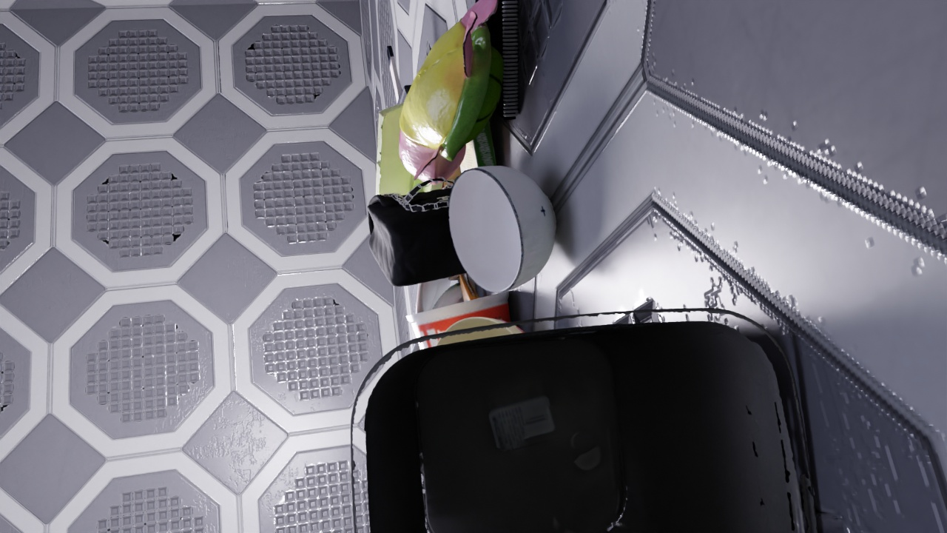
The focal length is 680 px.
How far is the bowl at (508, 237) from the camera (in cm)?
61.3
